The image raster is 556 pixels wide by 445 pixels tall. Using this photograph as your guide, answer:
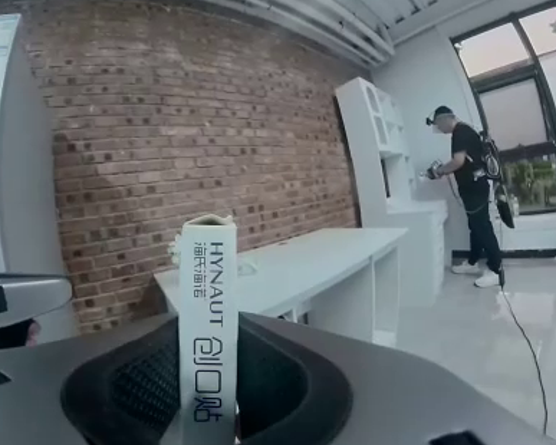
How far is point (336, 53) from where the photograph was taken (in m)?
1.986

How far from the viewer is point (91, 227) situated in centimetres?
69.2

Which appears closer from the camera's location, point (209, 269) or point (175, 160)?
point (209, 269)

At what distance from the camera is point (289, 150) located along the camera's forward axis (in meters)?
1.438

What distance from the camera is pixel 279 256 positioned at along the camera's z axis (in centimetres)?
101.6

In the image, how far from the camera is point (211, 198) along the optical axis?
107.2cm

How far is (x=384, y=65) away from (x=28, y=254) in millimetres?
3399

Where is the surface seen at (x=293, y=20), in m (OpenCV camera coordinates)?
(0.234, -1.649, 1.422)

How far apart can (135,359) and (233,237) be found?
65mm

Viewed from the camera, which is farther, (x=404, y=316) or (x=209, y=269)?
(x=404, y=316)

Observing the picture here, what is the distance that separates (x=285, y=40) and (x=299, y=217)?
1444 mm

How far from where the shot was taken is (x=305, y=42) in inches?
65.15

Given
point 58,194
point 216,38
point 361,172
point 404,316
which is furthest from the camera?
point 361,172

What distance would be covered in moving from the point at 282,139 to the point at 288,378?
145.6 cm

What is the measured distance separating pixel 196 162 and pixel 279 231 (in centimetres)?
65.4

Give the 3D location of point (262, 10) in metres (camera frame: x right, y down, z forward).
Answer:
(-0.018, -1.665, 1.295)

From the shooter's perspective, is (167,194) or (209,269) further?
(167,194)

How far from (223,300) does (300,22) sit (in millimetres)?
2186

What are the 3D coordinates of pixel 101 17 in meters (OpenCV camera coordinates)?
(-0.855, -1.095, 0.603)

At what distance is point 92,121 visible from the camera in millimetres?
665

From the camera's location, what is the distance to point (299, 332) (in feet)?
0.296

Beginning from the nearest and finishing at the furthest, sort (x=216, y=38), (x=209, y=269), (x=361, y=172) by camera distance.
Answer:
(x=209, y=269) < (x=216, y=38) < (x=361, y=172)

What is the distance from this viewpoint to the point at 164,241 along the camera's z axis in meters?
0.911
